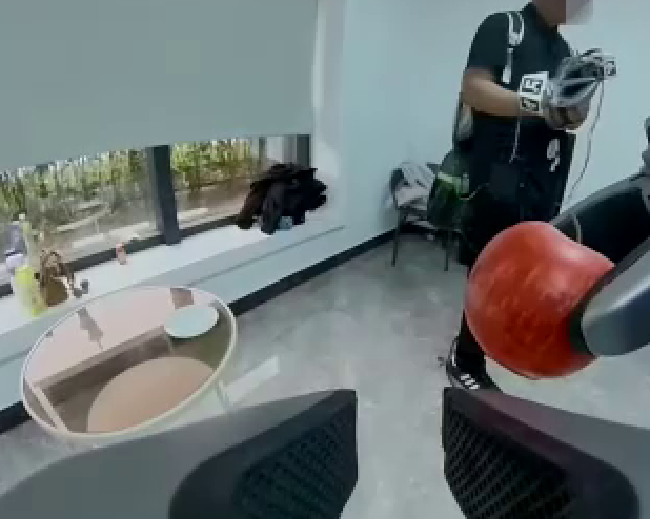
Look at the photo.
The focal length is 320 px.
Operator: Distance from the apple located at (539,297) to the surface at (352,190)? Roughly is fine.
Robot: 2.2m
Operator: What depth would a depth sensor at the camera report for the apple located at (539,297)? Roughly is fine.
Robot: 0.1m
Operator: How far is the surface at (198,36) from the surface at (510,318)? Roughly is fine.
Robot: 1.8m
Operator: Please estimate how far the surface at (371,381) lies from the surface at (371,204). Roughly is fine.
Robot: 1.5m
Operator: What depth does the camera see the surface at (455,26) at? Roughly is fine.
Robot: 2.1m
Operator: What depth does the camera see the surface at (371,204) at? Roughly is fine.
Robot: 2.5m
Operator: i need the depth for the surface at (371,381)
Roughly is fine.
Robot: 1.4m
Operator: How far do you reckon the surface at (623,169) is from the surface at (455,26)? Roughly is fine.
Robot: 1.8m
